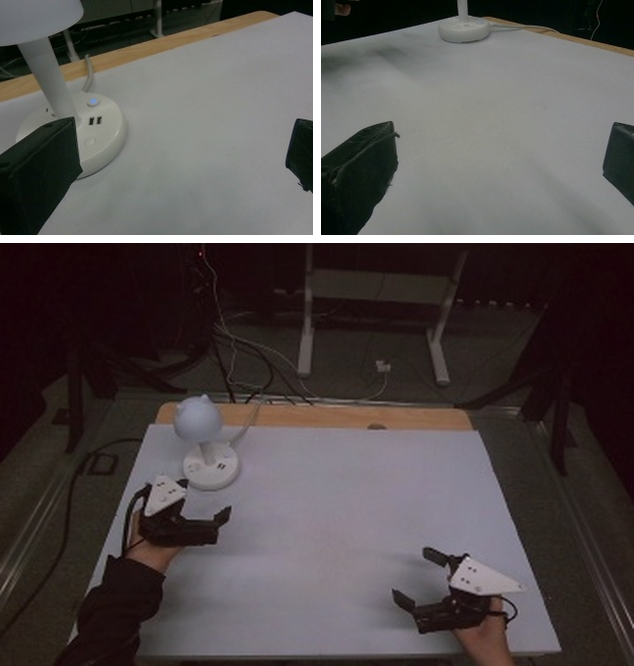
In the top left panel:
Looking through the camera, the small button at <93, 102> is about 26.5 cm away.
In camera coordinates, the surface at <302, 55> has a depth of 39.2 cm.
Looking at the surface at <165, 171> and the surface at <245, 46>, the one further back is the surface at <245, 46>.
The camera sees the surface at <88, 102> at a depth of 26.3 cm.
